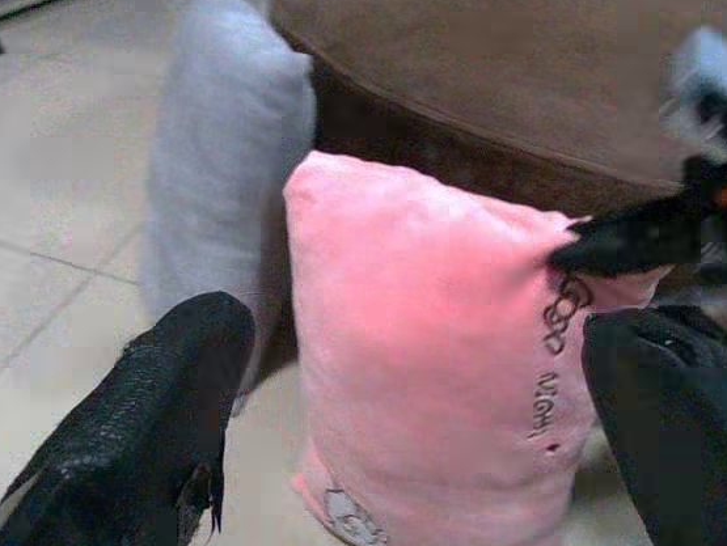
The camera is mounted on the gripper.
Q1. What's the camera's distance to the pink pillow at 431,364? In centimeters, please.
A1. 39 cm

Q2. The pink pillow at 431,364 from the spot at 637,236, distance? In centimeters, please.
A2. 16 cm

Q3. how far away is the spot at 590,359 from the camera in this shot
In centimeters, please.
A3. 10 cm

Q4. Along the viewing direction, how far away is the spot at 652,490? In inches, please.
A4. 3 in

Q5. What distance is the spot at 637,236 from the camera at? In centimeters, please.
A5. 30 cm

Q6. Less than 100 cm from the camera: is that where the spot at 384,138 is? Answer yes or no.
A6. yes

